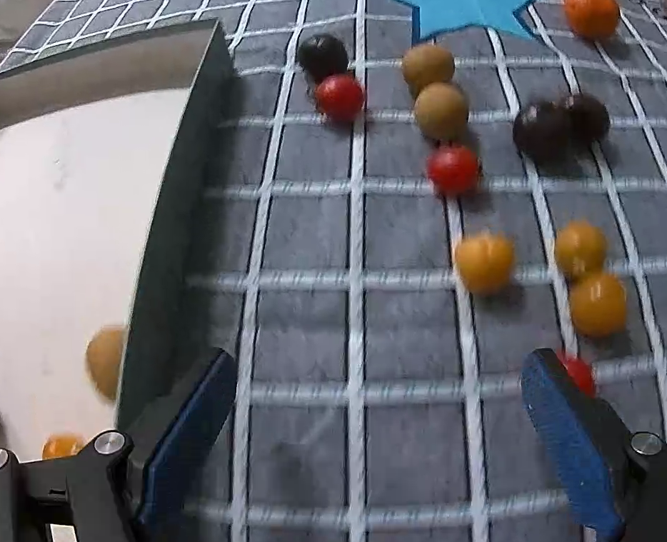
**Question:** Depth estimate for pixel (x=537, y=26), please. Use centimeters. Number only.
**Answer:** 23.1

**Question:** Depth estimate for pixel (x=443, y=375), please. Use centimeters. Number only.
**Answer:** 14.6

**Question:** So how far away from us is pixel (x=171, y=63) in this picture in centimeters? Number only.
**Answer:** 21.8

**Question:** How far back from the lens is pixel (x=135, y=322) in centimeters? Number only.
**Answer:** 12.8

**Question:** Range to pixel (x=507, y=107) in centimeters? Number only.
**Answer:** 19.8

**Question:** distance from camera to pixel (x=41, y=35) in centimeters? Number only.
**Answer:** 29.5

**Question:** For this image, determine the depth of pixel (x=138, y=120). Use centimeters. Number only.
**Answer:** 21.6

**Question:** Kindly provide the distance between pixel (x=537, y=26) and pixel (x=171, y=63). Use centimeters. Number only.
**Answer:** 22.9

